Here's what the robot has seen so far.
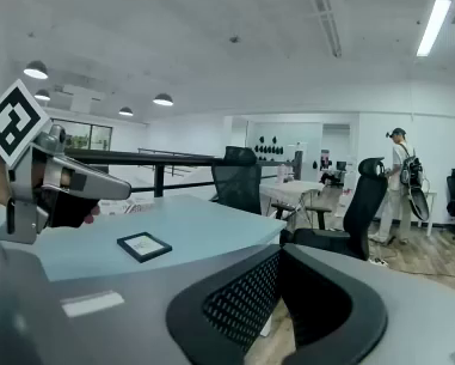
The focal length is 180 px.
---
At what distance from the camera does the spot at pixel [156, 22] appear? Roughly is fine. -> It's about 3.0 m away.
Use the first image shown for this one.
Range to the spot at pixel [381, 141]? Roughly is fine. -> It's 2.5 m away.
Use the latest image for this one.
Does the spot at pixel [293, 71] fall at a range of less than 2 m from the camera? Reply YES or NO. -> NO.
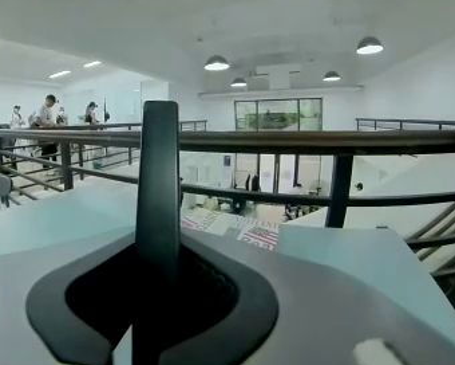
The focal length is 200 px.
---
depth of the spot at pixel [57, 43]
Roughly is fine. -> Somewhere near 1.7 m.
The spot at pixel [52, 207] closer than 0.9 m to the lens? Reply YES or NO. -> YES.
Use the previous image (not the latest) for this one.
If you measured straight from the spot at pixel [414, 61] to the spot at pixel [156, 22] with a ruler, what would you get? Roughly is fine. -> They're about 5.4 m apart.
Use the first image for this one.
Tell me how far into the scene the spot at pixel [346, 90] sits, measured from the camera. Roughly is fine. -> 2.8 m.
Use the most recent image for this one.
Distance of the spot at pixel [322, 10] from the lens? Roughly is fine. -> Somewhere near 3.5 m.
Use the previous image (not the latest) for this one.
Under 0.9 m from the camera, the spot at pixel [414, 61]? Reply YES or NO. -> NO.
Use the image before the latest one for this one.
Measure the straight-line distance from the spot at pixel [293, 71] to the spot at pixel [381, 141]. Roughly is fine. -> About 2.6 m, straight-line.
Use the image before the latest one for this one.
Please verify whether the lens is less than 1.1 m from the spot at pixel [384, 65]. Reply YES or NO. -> NO.
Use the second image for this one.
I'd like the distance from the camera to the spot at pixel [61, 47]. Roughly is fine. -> Depth: 1.8 m.
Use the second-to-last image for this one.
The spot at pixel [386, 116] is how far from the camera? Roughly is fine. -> The camera is 2.4 m from the spot at pixel [386, 116].
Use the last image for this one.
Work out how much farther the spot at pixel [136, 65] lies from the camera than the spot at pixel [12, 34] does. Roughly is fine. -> Something like 2.4 m.
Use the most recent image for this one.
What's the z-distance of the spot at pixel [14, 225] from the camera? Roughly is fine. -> Estimated at 0.4 m.
